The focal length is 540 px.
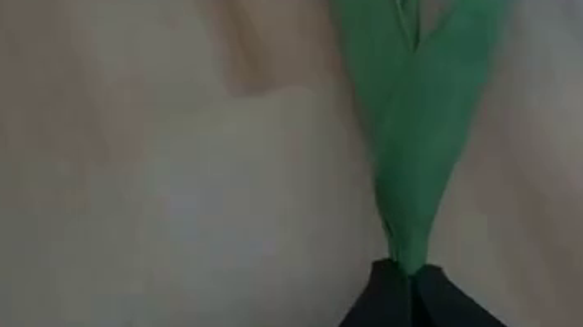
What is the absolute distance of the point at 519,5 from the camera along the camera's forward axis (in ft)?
0.462

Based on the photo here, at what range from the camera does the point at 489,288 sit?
0.114m

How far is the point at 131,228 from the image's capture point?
0.115m

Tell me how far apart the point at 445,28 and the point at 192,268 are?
8.5 cm

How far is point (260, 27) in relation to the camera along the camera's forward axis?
0.438 feet

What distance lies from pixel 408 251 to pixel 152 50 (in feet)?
0.245

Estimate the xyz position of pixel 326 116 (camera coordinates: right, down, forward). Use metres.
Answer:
(0.008, -0.011, 0.126)

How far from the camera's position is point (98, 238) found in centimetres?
11.4

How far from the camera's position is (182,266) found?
0.113 m

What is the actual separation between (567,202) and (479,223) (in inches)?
0.94

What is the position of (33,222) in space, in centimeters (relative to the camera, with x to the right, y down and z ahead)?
(-5.2, 1.2, 11.4)

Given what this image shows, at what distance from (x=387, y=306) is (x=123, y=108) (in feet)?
0.248

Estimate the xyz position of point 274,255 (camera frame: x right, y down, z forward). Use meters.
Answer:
(-0.003, 0.020, 0.114)

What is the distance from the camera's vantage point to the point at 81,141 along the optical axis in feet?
0.397

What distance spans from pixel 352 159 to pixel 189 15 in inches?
2.06

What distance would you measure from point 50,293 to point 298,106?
0.212 feet

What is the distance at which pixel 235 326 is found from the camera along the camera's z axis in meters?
0.109

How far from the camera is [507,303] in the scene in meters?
0.113
